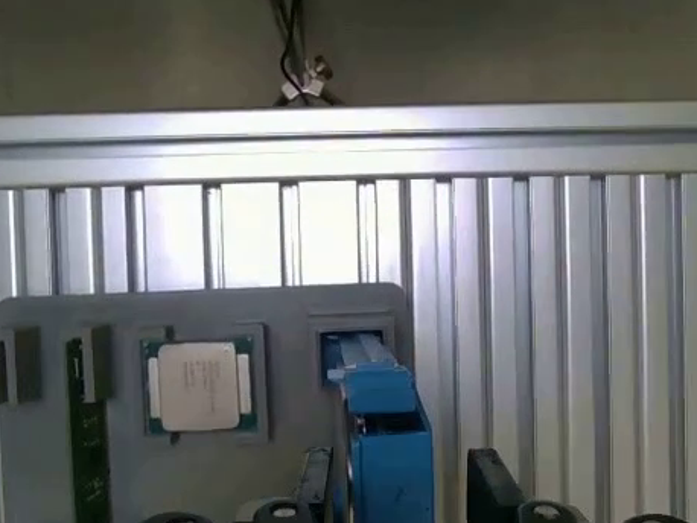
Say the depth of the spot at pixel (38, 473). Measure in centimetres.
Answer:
29.5
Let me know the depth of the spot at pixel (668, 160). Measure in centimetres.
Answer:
30.8
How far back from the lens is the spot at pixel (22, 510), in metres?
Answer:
0.294
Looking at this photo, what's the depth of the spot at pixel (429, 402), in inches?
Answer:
12.0
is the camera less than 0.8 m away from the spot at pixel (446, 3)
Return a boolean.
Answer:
false
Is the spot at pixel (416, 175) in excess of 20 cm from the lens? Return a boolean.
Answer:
true
